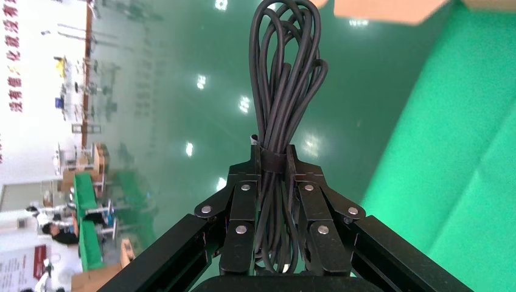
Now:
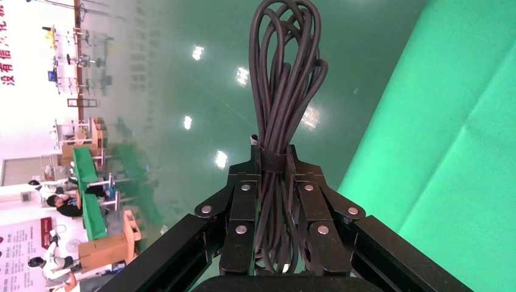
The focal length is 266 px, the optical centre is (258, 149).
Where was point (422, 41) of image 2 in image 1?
[430, 84]
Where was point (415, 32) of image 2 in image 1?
[422, 76]
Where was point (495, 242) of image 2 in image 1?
out of view
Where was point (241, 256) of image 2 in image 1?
on the gripper
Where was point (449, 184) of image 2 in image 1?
[466, 229]
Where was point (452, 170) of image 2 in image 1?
[468, 215]
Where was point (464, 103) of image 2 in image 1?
[477, 148]
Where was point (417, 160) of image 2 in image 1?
[430, 203]
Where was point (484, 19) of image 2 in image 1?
[491, 66]
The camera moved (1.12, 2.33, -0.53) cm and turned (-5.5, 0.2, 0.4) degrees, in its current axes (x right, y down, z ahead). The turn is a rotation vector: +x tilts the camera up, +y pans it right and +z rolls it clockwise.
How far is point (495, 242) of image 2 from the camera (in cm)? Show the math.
Match in image 1: out of view, so can't triangulate
Estimated depth ≈ 32.8 cm
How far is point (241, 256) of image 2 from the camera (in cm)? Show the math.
Match in image 1: it moves with the camera, so can't triangulate
Estimated depth ≈ 8.4 cm
